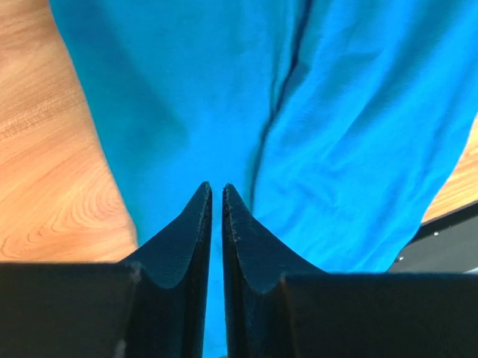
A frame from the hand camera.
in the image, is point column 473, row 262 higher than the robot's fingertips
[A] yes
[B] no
[B] no
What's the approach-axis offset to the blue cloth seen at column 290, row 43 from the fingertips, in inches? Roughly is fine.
2 inches.
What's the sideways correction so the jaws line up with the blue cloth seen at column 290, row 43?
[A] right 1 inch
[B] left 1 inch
[A] right 1 inch
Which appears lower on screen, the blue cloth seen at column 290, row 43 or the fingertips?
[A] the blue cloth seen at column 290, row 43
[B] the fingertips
[B] the fingertips
